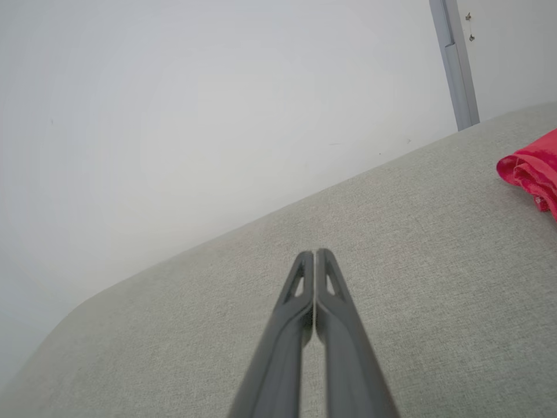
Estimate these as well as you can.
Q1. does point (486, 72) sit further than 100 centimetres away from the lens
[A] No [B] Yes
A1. A

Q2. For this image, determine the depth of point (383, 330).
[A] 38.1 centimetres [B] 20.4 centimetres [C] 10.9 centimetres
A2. B

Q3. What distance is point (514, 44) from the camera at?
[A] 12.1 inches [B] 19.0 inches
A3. B

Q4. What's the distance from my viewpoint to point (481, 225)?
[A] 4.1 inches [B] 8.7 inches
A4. B

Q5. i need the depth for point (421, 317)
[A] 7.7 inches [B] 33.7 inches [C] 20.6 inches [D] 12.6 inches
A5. A

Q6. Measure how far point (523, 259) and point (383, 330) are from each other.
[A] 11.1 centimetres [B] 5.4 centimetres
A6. A

